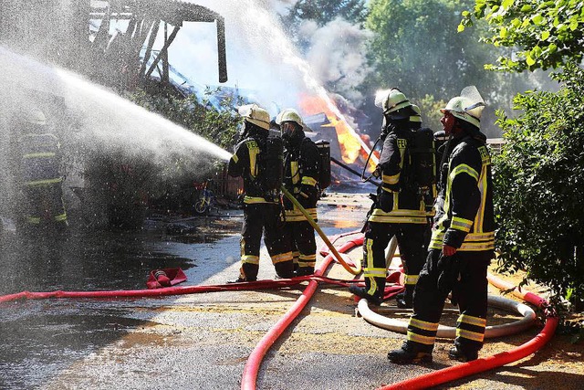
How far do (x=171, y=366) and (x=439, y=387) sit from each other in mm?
1647

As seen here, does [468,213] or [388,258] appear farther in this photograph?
[388,258]

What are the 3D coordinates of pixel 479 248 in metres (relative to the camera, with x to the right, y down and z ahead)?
(1.24, 0.36, 4.67)

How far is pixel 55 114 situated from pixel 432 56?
45.6 metres

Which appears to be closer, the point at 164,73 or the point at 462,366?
the point at 462,366

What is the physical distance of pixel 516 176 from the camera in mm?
5508

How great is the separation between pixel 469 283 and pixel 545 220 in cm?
94

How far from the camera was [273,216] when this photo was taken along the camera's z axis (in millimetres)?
7488

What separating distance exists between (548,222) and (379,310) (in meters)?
1.80

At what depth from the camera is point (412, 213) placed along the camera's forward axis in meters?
6.28

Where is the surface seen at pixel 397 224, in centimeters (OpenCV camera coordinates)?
(94, 26, 630)

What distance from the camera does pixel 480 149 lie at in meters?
4.74

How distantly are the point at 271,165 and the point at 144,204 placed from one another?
600 centimetres

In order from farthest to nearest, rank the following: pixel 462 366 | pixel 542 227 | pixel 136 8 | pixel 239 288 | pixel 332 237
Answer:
pixel 136 8, pixel 332 237, pixel 239 288, pixel 542 227, pixel 462 366

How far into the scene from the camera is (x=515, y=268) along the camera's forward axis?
5641mm

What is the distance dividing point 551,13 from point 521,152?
111cm

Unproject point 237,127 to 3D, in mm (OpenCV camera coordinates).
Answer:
(-1131, -1406, 14688)

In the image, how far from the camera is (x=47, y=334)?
16.7 feet

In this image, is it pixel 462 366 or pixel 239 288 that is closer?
pixel 462 366

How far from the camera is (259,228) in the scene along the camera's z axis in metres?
7.43

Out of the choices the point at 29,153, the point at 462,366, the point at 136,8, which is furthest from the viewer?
the point at 136,8

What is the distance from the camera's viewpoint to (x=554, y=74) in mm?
6055

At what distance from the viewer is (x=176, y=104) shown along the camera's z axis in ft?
44.8
